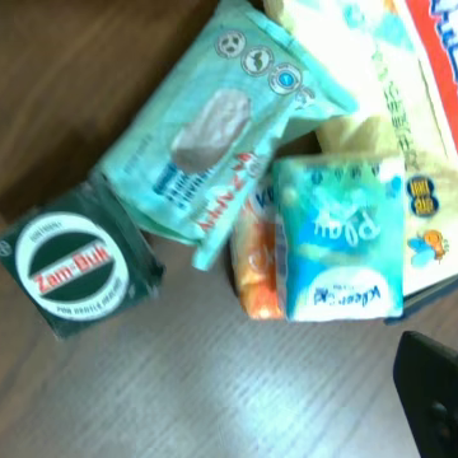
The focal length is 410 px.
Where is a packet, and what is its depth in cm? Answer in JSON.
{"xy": [246, 87], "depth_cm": 20.1}
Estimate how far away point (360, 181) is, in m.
0.186
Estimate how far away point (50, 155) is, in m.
0.225
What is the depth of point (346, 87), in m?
0.199
